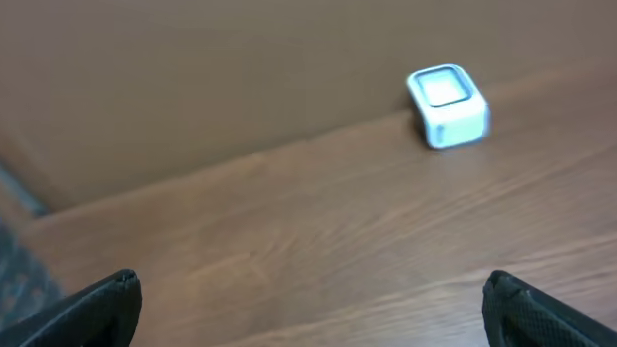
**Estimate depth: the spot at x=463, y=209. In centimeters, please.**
Roughly 40.9 cm from the viewpoint.

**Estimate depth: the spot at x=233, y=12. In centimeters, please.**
Roughly 51.8 cm from the viewpoint.

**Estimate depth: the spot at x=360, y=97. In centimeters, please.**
Roughly 63.0 cm from the viewpoint.

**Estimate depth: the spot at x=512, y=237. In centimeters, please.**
Roughly 36.1 cm from the viewpoint.

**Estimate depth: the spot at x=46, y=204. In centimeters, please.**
Roughly 69.1 cm from the viewpoint.

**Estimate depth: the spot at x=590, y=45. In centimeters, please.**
Roughly 63.2 cm from the viewpoint.

